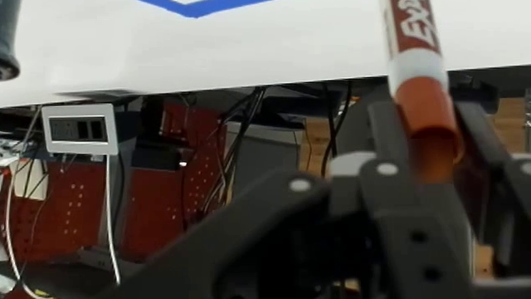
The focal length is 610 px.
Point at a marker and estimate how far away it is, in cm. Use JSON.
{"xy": [416, 70], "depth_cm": 17.0}
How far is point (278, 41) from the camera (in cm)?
52.0
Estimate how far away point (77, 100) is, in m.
1.15
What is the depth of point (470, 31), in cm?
43.6
